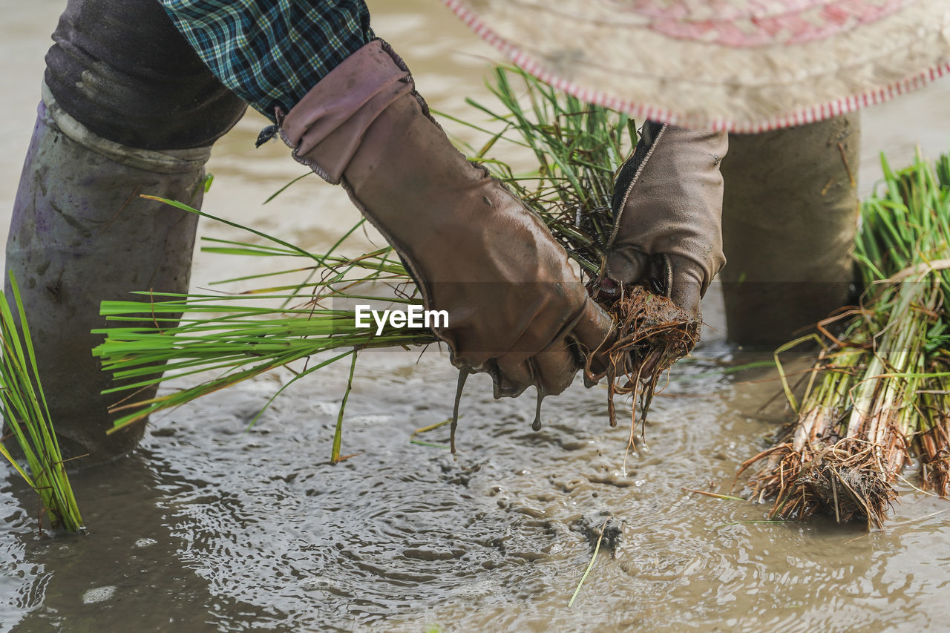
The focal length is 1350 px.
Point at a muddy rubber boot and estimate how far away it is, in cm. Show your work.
Location: (787, 229)
Edge pixels: (767, 347), (808, 125)
Size in pixels = √((808 − 767)² + (347 − 125)²) = 226 px
True size ≈ 20.4 cm
Distance from the camera = focal length × true size / size in pixels = 1350 × 20.4 / 226 = 121.9 cm
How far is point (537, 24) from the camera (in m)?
0.73
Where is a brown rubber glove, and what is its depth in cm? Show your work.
Location: (450, 225)
Edge pixels: (324, 77), (572, 379)
Size in pixels = √((572 − 324)² + (379 − 77)²) = 391 px
True size ≈ 24.2 cm
Distance from the camera = focal length × true size / size in pixels = 1350 × 24.2 / 391 = 83.6 cm
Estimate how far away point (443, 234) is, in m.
0.83
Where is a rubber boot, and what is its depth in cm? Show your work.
Location: (95, 260)
Edge pixels: (78, 462), (107, 139)
Size in pixels = √((107 − 78)² + (462 − 139)²) = 324 px
True size ≈ 24.2 cm
Distance from the camera = focal length × true size / size in pixels = 1350 × 24.2 / 324 = 100.8 cm
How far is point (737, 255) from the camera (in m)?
1.24
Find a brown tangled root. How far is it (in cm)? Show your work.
Location: (830, 478)
Edge pixels: (736, 474), (896, 476)
Size in pixels = √((896 − 736)² + (476 − 474)²) = 160 px
True size ≈ 11.4 cm
Distance from the camera = focal length × true size / size in pixels = 1350 × 11.4 / 160 = 96.2 cm
